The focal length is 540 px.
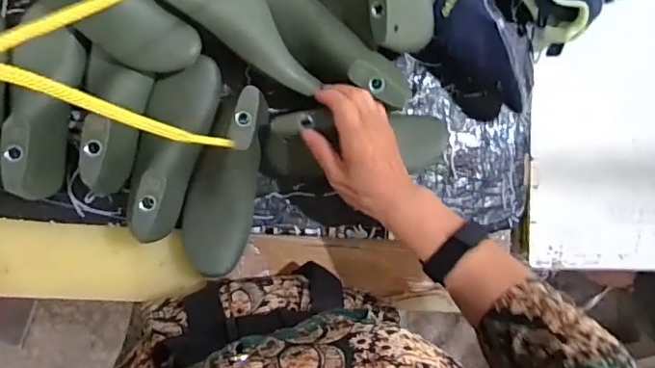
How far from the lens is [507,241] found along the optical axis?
2.126 ft

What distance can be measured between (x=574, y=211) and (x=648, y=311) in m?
0.485

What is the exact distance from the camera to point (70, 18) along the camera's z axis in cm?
17.9

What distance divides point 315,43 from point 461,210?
0.832 ft

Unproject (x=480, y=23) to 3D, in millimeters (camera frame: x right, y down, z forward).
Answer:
(156, -164, 548)

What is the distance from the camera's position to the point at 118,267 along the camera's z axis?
0.580 meters

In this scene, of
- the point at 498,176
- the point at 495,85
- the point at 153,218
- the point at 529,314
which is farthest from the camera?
the point at 498,176

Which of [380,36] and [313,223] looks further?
[313,223]

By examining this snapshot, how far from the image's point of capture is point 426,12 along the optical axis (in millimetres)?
556

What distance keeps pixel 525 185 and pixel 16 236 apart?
57.8 centimetres

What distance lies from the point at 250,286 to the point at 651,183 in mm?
519

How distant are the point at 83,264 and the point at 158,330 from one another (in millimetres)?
156

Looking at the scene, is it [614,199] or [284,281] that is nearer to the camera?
[284,281]

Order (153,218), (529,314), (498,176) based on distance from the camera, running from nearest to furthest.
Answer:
(529,314)
(153,218)
(498,176)

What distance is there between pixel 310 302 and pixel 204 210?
0.142 m

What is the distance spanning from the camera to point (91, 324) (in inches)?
51.16

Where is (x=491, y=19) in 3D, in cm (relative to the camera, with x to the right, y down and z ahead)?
(16.8, -16.8, 54.8)

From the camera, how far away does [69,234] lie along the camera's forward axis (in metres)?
0.590

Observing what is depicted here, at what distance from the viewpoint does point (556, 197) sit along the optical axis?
0.650 meters

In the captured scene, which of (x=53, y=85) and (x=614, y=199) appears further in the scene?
(x=614, y=199)

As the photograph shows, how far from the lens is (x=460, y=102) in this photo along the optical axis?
62.2cm

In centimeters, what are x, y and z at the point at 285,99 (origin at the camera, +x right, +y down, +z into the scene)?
(-4.5, -9.1, 57.6)

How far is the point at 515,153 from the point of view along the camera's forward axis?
25.00 inches
